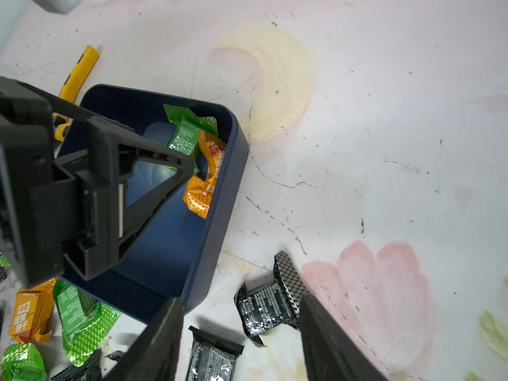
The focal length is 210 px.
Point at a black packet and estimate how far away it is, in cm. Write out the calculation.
Pixel: (266, 307)
Endpoints: (240, 317), (303, 282)
Apparent span = sqrt((303 - 240)^2 + (317 - 282)^2) = 72 px
Actual span: about 6.5 cm
Depth = focal length * actual span / apparent span = 210 * 6.5 / 72 = 19.0 cm
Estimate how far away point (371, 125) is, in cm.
22.0
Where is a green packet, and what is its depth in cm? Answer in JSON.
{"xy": [188, 131], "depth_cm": 24.1}
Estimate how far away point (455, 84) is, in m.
0.21
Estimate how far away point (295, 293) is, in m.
0.19
